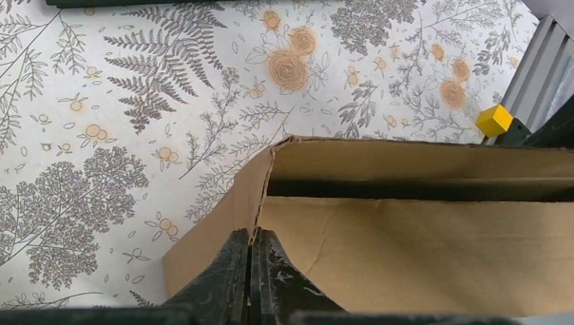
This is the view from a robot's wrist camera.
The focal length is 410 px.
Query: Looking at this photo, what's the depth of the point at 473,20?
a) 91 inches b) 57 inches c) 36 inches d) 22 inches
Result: d
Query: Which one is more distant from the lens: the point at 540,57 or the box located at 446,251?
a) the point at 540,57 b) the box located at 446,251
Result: a
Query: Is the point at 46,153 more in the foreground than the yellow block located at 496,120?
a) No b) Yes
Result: b
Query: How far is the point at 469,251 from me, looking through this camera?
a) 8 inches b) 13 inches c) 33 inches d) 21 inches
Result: a
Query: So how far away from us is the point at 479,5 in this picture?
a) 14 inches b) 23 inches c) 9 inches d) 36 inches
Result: b
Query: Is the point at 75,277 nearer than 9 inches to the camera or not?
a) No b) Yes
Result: a
